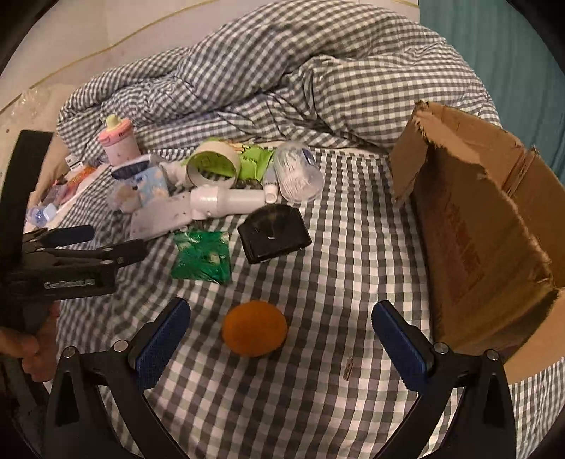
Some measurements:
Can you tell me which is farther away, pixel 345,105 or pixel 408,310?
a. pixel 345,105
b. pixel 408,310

a. pixel 345,105

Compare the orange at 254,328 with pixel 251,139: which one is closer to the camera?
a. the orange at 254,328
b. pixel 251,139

a. the orange at 254,328

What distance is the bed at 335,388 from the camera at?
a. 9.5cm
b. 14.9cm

b. 14.9cm

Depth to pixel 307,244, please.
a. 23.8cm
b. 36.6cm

a. 23.8cm

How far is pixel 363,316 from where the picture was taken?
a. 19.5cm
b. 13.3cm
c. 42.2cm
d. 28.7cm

a. 19.5cm

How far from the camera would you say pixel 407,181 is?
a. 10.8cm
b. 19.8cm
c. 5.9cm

b. 19.8cm

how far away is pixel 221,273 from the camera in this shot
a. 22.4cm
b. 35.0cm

a. 22.4cm

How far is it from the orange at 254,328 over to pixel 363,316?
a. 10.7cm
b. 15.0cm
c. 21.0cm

a. 10.7cm

